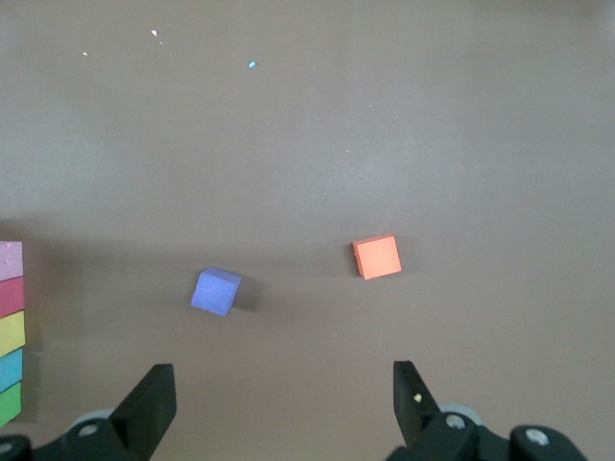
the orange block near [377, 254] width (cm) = 6.7
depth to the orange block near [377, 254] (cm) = 60.4
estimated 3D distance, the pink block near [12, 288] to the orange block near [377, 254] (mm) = 634
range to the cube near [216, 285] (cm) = 61.0
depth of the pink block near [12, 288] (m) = 0.644
